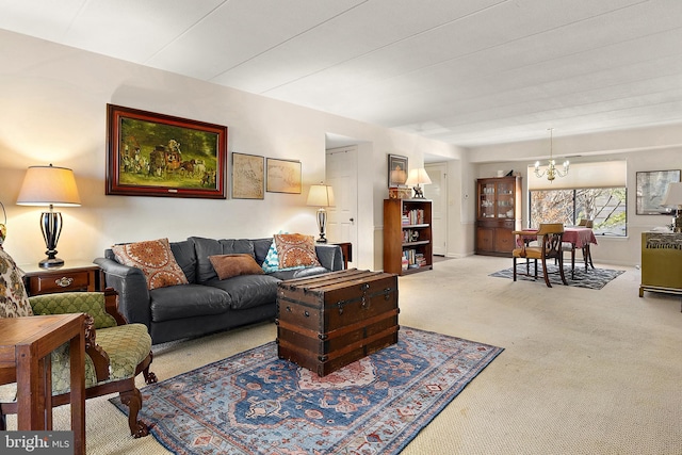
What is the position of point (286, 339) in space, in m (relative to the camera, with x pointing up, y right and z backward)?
(-0.79, -0.39, -2.72)

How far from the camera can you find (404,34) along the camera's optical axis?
305cm

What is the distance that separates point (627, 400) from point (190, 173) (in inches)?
156

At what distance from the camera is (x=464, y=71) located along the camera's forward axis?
3.89 meters

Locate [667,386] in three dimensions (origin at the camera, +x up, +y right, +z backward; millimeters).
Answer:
(-961, 1977, -2340)

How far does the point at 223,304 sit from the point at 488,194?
24.1 ft

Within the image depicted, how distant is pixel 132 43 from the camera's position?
321 centimetres

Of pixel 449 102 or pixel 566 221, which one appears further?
pixel 566 221

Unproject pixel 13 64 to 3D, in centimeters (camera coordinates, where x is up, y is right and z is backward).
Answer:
(127, -254, -300)

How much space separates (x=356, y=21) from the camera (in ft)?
9.34

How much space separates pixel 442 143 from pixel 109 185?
6.22 meters

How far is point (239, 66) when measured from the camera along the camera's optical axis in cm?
373

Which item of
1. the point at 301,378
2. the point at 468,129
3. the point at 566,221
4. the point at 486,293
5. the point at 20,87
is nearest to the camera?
the point at 301,378

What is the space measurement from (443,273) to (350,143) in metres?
2.69

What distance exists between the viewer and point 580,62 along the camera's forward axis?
3.64 metres

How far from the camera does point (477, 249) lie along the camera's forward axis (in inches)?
357

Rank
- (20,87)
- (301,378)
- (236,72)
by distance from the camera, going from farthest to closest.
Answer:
(236,72)
(20,87)
(301,378)

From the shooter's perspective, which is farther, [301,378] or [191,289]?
[191,289]

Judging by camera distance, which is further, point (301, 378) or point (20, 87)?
point (20, 87)

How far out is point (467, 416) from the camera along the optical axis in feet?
6.61

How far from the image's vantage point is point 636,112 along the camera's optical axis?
549 centimetres

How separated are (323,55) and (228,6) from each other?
1033mm

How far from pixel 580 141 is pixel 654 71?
11.7 feet
